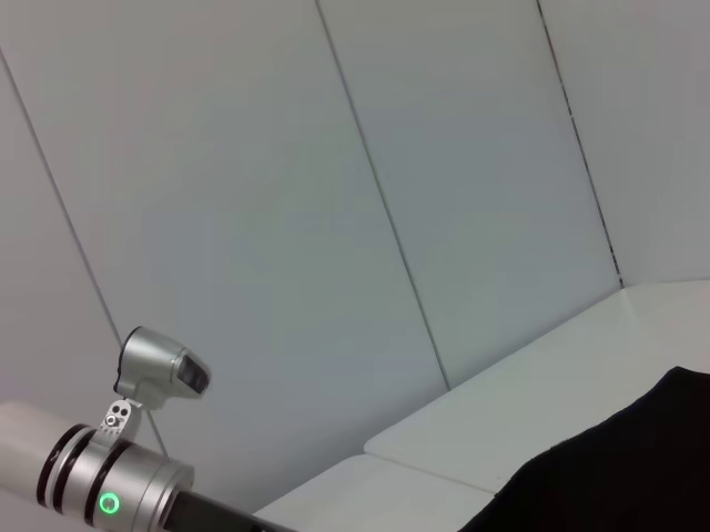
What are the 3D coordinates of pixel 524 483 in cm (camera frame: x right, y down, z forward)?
(15.3, 20.3, 63.6)

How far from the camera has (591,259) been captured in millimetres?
1123

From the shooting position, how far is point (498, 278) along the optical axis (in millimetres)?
1035

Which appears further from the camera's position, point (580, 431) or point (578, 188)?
point (578, 188)

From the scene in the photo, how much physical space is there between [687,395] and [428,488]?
280 mm

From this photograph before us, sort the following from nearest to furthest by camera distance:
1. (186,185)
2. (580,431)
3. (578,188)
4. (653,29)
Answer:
(580,431)
(186,185)
(653,29)
(578,188)

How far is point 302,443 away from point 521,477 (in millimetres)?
336

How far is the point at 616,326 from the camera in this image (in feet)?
3.225

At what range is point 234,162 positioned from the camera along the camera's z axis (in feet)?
2.771

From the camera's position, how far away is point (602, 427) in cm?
69.2

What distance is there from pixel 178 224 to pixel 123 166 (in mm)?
90

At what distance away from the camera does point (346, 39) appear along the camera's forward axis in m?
0.910

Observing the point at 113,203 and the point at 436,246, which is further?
the point at 436,246

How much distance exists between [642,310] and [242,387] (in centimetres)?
59.5

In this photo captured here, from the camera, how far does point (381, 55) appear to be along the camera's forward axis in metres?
0.935

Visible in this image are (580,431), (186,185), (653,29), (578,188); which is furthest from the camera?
(578,188)

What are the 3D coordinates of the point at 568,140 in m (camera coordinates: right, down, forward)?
(0.335, -0.208, 1.094)

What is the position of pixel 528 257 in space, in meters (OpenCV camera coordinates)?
(0.264, -0.017, 1.061)

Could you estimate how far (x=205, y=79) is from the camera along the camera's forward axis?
82.6 cm

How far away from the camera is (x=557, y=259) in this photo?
108.8cm

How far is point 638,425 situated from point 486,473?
6.19 inches

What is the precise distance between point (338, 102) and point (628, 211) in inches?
20.10
